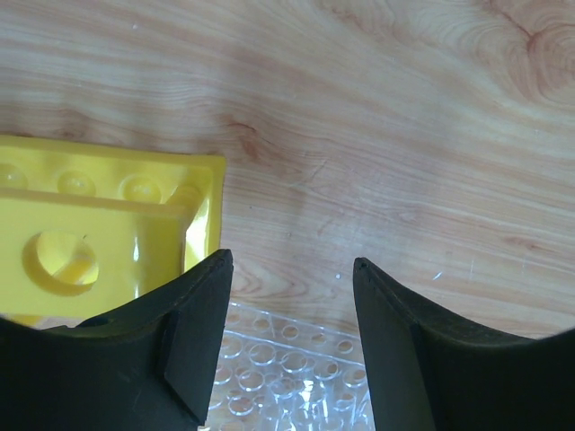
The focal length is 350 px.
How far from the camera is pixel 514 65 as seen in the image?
185 mm

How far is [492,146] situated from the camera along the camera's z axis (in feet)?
0.651

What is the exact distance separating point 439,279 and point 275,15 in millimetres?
180

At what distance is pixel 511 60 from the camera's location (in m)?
0.184

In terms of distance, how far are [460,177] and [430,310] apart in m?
0.138

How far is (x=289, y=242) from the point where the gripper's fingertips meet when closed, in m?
0.059

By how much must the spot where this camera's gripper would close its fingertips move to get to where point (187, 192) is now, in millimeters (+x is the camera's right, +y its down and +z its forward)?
(-47, -30, 10)

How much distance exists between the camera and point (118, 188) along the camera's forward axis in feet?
0.495

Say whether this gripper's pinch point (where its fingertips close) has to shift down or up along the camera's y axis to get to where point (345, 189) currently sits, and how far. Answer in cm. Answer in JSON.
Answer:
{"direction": "up", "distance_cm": 3.5}

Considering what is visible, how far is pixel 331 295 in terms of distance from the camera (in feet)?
0.727

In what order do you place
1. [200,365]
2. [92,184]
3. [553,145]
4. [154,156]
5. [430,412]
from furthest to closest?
[553,145], [154,156], [92,184], [200,365], [430,412]

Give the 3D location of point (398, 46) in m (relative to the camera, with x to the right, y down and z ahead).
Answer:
(0.054, -0.088, 0.178)

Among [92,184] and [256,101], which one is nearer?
[92,184]

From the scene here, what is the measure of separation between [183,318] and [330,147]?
13.1cm

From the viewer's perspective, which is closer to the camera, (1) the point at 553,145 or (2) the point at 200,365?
(2) the point at 200,365

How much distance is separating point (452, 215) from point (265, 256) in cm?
11.5

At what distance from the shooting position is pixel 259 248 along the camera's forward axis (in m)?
0.207

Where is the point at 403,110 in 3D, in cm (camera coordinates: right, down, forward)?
(6.0, -5.8, 18.8)

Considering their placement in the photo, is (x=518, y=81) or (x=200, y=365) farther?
(x=518, y=81)

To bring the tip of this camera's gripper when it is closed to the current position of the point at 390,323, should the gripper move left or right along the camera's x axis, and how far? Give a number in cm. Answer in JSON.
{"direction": "right", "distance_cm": 2.6}

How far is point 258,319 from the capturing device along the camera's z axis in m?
0.222

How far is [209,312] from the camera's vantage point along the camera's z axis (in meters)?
0.115

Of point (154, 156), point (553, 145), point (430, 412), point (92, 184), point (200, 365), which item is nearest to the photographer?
point (430, 412)

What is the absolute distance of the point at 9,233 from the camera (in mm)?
103

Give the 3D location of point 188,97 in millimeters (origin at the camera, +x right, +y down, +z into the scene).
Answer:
(-53, -62, 178)

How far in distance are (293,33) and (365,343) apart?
0.479 feet
